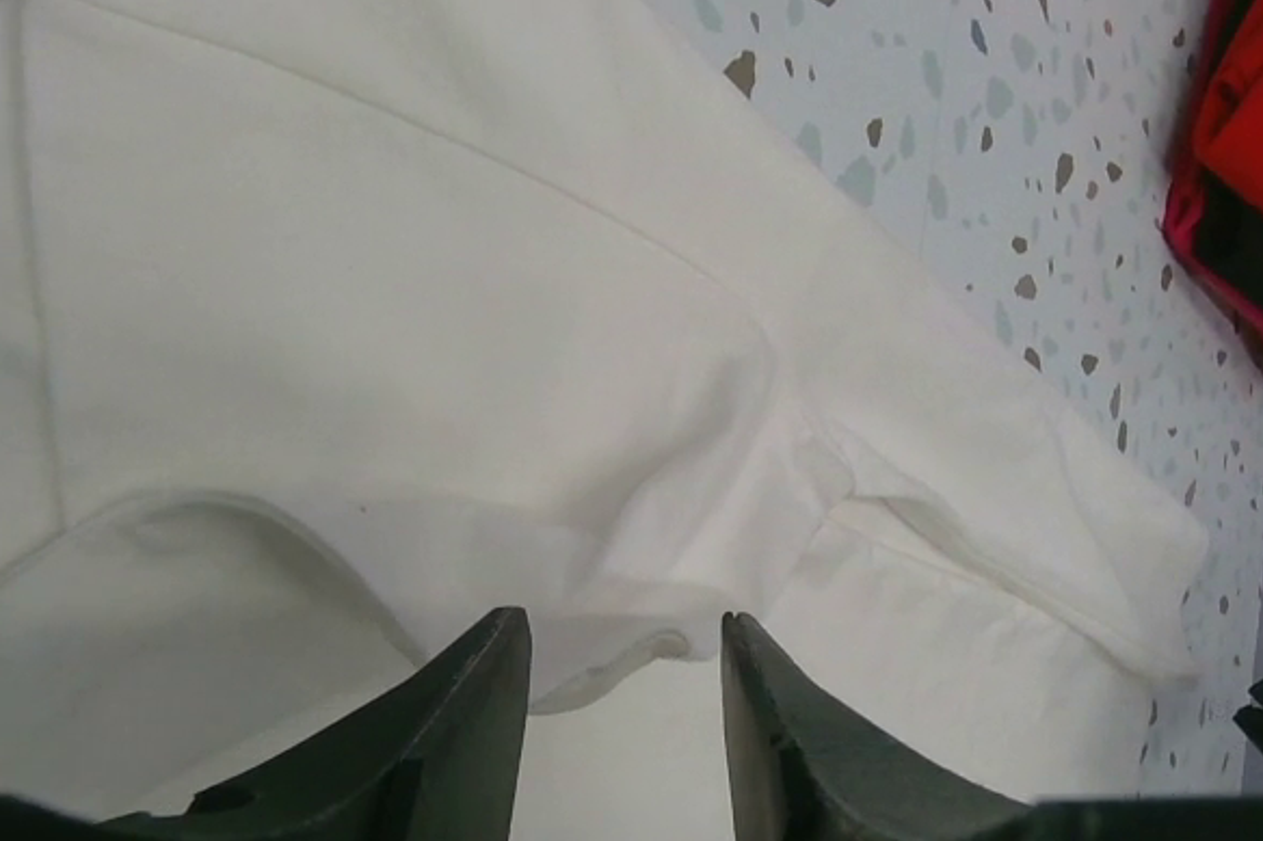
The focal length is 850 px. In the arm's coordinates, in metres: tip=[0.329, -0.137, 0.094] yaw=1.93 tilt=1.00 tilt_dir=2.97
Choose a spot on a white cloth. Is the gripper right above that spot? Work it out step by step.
White cloth: pixel (427, 260)
Going straight down, the gripper lands at: (430, 576)
Offset right in the image ≈ 0.000 m
Offset up in the image ≈ 0.079 m
Image right, in the arm's axes = (cos(yaw), sin(yaw)) = (cos(1.93), sin(1.93)) = (-0.352, 0.936)
Image up, in the arm's axes = (-sin(yaw), cos(yaw)) = (-0.936, -0.352)
Move = offset right * image right + offset up * image up = 0.000 * (-0.352, 0.936) + 0.079 * (-0.936, -0.352) = (-0.074, -0.028) m
Target = tip + move = (0.329, -0.137) + (-0.074, -0.028) = (0.255, -0.165) m
Length of the move = sqrt((-0.074)^2 + (-0.028)^2) = 0.079 m
Lined up (within 0.02 m)? 0.079 >= 0.02, so no
